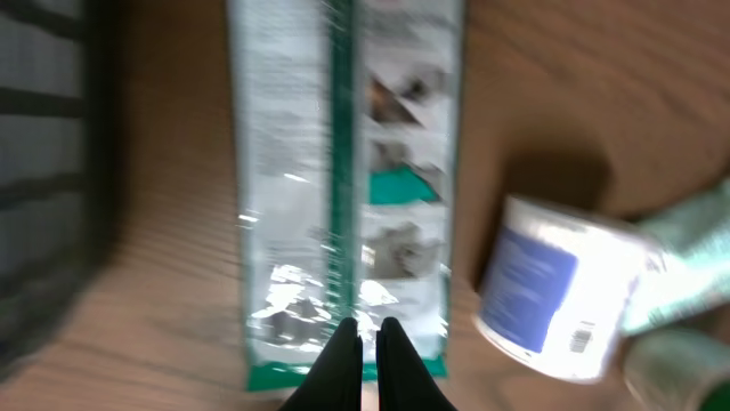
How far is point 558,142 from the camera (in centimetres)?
24.4

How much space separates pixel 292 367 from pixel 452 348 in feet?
0.373

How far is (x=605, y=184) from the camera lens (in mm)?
252

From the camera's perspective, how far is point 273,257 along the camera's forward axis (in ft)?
0.759

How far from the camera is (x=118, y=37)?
21.6 cm

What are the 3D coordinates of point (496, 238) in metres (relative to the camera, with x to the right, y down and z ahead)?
(0.088, 0.022, 0.254)

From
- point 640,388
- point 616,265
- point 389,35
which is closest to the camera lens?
point 616,265

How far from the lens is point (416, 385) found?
6.1 centimetres

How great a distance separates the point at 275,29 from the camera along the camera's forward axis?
211mm

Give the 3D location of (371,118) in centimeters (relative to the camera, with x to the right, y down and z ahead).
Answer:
(0.2, -5.1, 21.6)

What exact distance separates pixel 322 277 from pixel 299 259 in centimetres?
1.8

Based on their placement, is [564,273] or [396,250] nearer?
[564,273]

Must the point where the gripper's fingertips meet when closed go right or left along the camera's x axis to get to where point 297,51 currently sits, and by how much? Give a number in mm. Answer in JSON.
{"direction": "left", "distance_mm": 40}

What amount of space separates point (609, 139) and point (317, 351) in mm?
240

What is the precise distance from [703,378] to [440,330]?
0.518 ft

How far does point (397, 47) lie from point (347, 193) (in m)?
0.089

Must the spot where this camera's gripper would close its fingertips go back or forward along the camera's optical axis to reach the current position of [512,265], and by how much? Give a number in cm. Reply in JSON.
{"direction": "forward", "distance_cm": 10.9}

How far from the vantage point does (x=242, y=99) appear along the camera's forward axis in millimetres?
220

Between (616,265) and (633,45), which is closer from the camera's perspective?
(616,265)

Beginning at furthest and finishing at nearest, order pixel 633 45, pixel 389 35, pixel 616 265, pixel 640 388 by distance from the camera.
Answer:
pixel 640 388 → pixel 633 45 → pixel 389 35 → pixel 616 265

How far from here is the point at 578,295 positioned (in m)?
0.184

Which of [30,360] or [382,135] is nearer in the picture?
[382,135]

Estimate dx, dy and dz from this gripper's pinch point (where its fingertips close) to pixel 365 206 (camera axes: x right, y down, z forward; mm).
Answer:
(-1, -34, 130)

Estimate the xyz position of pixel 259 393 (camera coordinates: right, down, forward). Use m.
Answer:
(-0.078, 0.135, 0.266)

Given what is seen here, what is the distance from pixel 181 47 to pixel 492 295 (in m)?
0.235

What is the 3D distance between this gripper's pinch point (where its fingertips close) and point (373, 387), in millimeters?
198

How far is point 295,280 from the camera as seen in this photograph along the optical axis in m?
0.233
